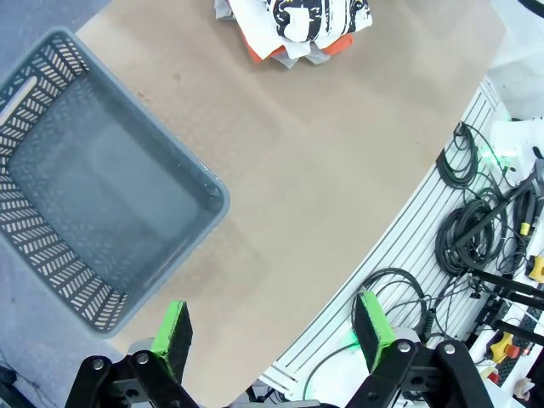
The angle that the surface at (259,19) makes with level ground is 49°.
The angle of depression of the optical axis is 76°.
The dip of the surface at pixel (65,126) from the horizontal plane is 1°.
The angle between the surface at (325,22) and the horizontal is 52°.
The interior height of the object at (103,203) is 122 millimetres.
